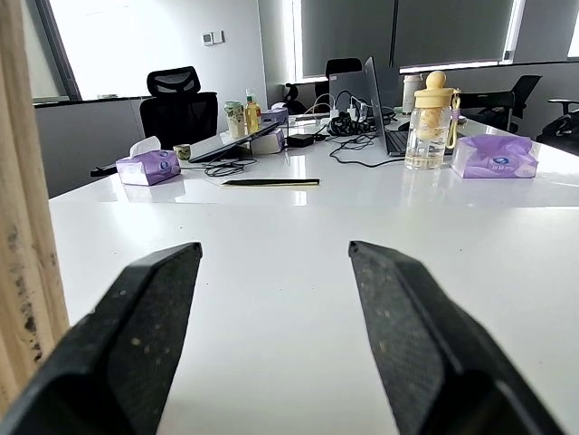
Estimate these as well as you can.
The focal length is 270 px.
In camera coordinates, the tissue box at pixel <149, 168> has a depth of 25.8 inches.
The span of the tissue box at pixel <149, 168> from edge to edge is 3.0 inches.
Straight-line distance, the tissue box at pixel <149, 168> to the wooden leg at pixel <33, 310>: 24.5 inches.
